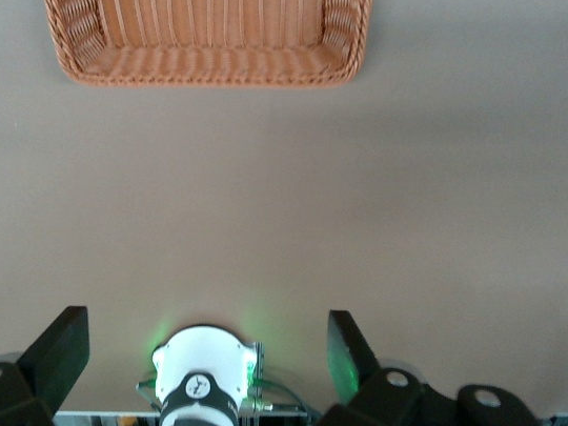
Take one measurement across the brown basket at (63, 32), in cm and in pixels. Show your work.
Physical span ≈ 34.5 cm
Opposite edges: (45, 4), (371, 4)
Span in pixels = 371 - 45 = 326 px
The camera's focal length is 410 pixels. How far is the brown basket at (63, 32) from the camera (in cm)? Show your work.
Distance = focal length * physical span / span in pixels = 410 * 34.5 / 326 = 43.4 cm
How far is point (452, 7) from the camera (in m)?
0.488
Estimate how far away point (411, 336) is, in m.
0.721
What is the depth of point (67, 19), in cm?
45.0
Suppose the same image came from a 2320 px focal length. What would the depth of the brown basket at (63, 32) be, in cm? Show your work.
Distance = focal length * physical span / span in pixels = 2320 * 34.5 / 326 = 245.5 cm
